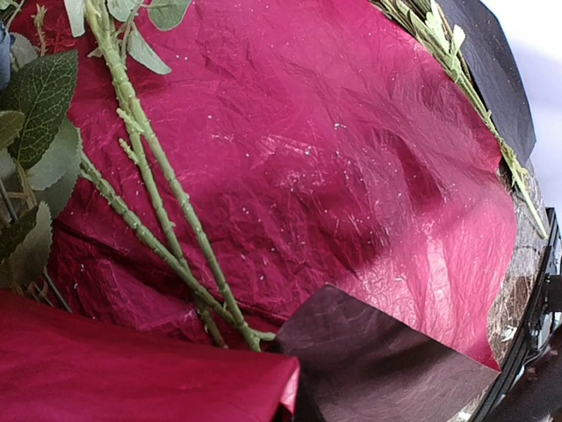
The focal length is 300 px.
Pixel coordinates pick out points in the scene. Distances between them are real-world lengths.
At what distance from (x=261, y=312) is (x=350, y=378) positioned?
0.236 feet

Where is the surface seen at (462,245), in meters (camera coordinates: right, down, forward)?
(0.180, 0.032, 0.247)

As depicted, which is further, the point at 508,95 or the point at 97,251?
the point at 508,95

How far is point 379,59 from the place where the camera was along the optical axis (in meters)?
0.227

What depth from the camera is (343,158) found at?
19.6 centimetres

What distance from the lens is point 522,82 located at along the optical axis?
38.7 cm

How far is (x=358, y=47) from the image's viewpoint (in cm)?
21.9

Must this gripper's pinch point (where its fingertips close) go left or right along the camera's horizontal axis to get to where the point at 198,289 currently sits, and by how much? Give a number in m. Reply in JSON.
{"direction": "left", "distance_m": 0.040}

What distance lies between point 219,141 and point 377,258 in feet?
0.421

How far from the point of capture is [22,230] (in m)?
0.077

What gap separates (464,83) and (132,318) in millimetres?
370

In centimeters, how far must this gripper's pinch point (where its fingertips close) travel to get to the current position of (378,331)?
3.7

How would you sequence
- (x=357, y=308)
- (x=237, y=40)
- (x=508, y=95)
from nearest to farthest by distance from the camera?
(x=357, y=308) < (x=237, y=40) < (x=508, y=95)

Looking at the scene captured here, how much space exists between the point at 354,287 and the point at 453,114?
0.722ft

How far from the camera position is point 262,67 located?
17.8 centimetres

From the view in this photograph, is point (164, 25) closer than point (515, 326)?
Yes

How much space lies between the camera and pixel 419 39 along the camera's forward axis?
228 millimetres

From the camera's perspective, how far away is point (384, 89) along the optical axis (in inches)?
8.96

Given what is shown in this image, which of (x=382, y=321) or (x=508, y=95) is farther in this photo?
(x=508, y=95)

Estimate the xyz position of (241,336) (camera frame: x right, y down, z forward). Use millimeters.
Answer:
(-17, 67, 152)

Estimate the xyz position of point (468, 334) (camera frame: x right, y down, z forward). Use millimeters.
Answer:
(194, 121, 239)

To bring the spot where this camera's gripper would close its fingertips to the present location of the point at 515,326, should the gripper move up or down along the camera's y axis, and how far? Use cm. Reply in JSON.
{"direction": "down", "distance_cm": 10.1}

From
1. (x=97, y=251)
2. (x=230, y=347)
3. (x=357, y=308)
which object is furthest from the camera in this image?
(x=230, y=347)

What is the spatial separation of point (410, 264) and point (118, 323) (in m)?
0.199

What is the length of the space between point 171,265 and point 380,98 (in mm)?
199

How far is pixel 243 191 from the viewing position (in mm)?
164

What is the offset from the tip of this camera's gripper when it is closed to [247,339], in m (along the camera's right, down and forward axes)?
(-0.017, 0.015, 0.061)
